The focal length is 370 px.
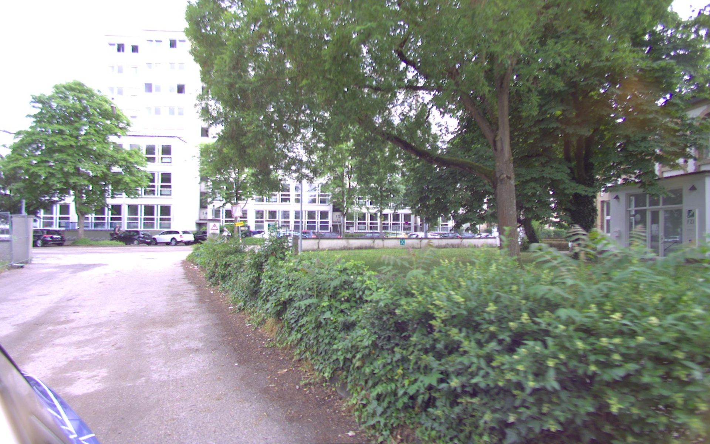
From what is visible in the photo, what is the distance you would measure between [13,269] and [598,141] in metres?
23.3

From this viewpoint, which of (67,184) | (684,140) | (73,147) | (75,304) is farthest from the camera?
(67,184)

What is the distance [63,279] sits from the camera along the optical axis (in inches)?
439

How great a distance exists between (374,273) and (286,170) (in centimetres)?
676

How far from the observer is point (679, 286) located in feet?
25.5

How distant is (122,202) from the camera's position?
42.3 meters

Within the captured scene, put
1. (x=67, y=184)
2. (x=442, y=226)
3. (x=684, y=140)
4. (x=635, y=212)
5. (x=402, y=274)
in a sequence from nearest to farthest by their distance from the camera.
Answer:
(x=402, y=274) → (x=684, y=140) → (x=635, y=212) → (x=67, y=184) → (x=442, y=226)

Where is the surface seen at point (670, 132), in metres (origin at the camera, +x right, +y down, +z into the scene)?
(10.46, -2.79, 12.03)

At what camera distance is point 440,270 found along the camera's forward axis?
35.6ft

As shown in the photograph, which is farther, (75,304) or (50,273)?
(50,273)

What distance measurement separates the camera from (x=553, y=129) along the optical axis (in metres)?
14.2

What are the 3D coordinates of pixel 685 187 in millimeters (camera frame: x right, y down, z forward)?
(14581, -1408, 16001)

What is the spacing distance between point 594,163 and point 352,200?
117ft

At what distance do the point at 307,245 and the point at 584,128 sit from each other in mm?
14235

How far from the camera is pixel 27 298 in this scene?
8237 mm

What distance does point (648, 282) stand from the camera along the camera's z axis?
8255 millimetres

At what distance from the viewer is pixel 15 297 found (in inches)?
330

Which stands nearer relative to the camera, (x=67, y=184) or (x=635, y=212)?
(x=635, y=212)

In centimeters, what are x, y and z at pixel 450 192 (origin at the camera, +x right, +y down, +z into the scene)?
(379, -102, 1384)

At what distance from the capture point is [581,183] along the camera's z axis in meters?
12.3

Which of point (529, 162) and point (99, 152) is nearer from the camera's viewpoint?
point (529, 162)

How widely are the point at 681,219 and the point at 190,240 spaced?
3619cm

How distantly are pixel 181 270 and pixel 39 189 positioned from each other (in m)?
28.2
